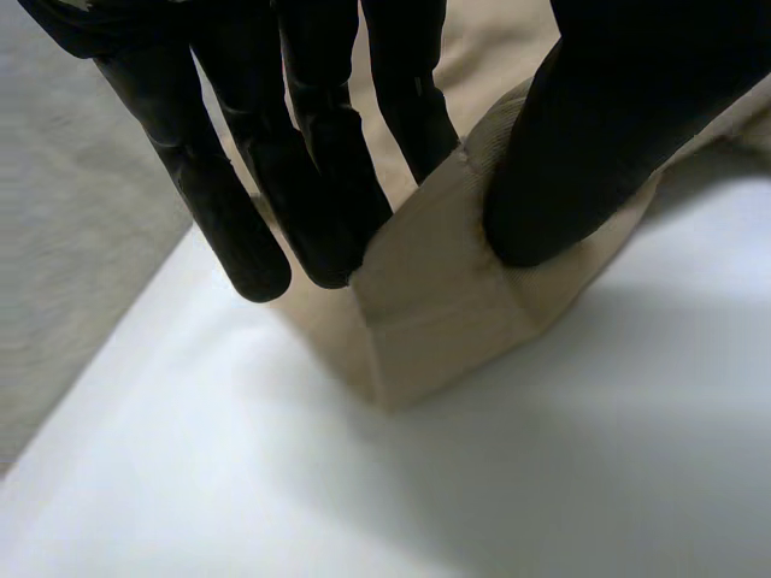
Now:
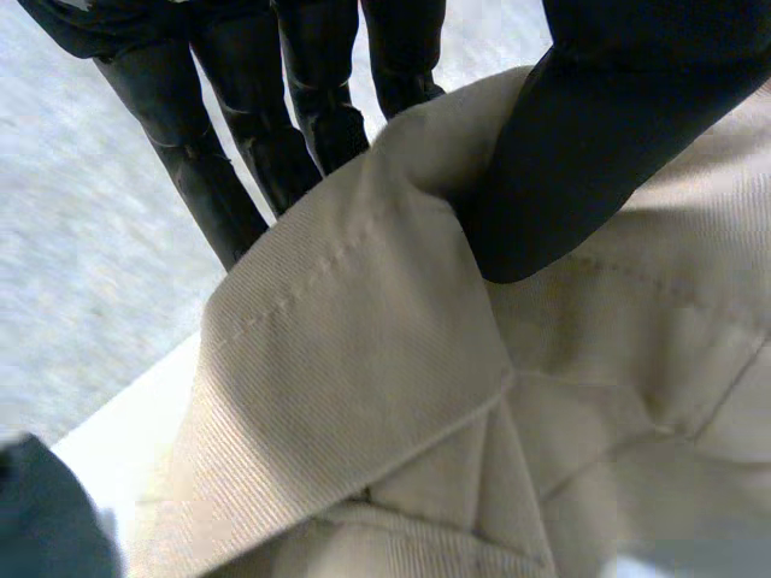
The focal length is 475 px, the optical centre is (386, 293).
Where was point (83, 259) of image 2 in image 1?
out of view
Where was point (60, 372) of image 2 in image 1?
out of view
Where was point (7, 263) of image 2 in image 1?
out of view
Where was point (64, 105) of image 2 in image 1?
out of view
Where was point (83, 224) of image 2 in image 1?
out of view
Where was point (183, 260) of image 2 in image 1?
[35, 261]
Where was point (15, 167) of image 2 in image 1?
out of view
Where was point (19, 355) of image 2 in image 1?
out of view
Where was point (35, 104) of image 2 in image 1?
out of view
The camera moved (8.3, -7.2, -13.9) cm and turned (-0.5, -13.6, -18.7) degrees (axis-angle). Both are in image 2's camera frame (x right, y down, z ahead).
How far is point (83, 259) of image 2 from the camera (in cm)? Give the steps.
Same point in image 1: out of view, so can't triangulate
Depth by eye ≈ 56.8 cm
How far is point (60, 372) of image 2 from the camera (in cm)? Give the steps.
Same point in image 1: out of view, so can't triangulate
Depth by eye ≈ 57.3 cm
